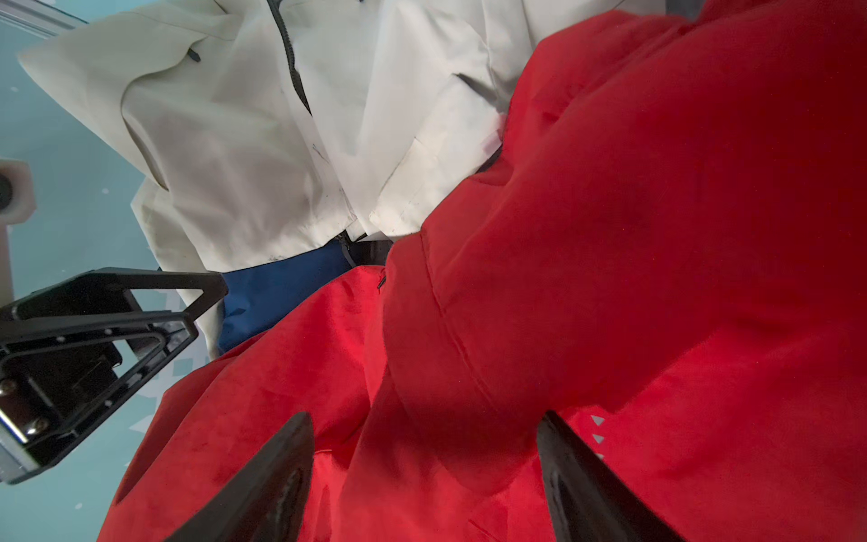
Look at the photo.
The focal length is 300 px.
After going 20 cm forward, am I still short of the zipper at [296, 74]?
yes
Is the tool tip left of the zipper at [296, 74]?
no
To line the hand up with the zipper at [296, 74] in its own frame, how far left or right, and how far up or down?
12.8 cm to the left, then 10.9 cm up
